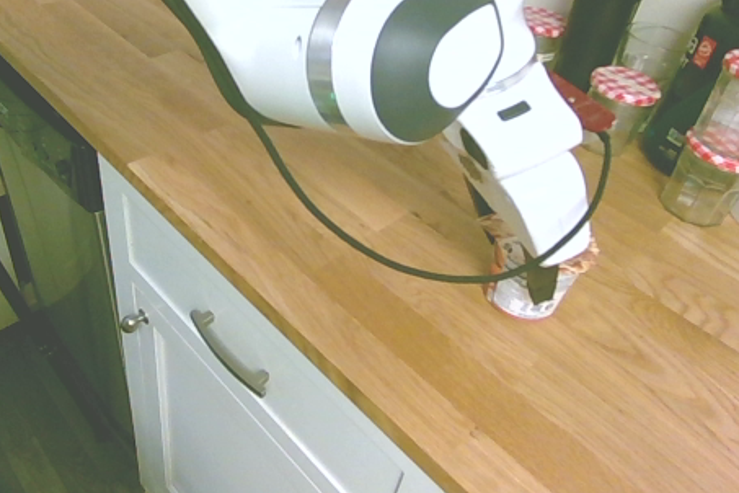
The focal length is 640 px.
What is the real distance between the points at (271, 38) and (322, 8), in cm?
3.8
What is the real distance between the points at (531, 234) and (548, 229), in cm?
1.2
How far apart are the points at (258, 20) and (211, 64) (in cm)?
4.7
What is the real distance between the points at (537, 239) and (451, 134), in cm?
9.0
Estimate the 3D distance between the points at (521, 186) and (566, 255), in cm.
6.3
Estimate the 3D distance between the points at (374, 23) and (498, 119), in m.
0.13
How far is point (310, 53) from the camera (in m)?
0.36
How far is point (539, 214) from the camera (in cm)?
41.1
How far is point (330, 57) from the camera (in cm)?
34.9
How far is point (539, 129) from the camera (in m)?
0.40
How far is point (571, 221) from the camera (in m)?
0.42
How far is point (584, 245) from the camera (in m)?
0.43
